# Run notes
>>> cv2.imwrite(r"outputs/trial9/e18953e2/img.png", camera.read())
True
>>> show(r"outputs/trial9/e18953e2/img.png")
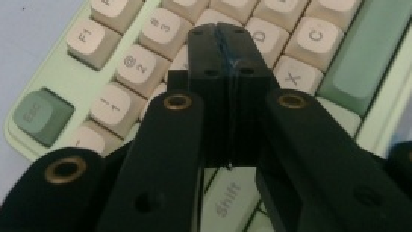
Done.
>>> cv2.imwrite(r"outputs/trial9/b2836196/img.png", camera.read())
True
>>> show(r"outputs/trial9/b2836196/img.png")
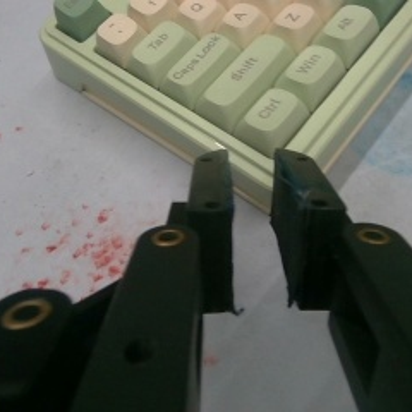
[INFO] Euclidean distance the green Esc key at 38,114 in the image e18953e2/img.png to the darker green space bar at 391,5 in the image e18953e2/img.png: 14.3 cm
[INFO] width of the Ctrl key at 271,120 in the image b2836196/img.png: 2.2 cm
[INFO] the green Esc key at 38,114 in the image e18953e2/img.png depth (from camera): 13.2 cm
